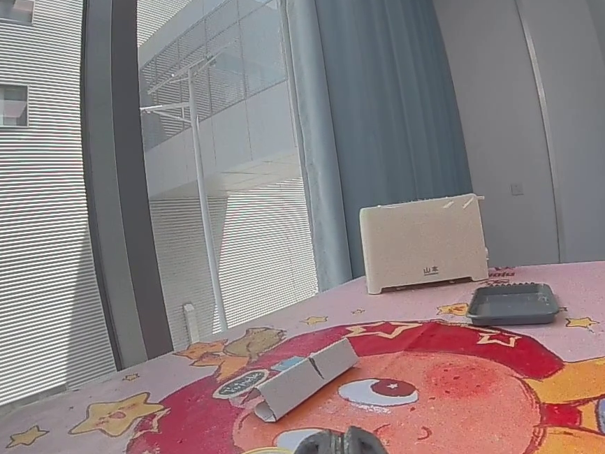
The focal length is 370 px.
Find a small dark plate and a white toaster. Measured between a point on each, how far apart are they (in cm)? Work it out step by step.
Small dark plate: pixel (498, 304), depth ≈ 44.7 cm
White toaster: pixel (428, 241), depth ≈ 63.6 cm
Difference in the image plane ≈ 9.8 cm
Depth difference = 63.6 − 44.7 = 18.9 cm
Total distance = √(difference in the image plane² + depth difference²) = √(9.8² + 18.9²) = 21.3 cm
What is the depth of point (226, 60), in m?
1.047
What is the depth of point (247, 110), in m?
1.115
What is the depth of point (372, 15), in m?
1.450
